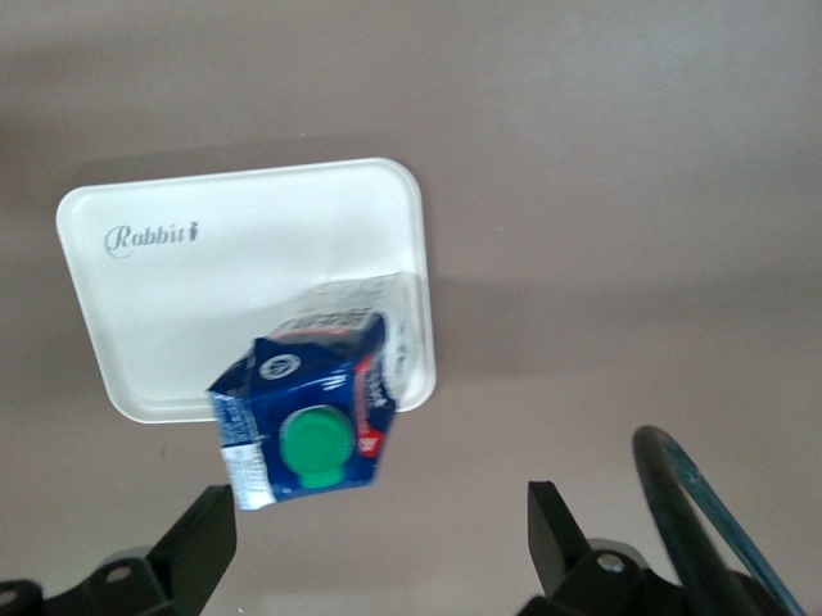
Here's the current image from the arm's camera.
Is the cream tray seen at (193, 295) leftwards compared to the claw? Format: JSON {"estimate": true}
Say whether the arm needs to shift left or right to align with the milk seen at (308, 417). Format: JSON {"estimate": "left"}
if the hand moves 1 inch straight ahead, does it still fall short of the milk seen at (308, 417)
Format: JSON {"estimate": true}
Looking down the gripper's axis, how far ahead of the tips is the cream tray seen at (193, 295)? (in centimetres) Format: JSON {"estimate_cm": 27.7}
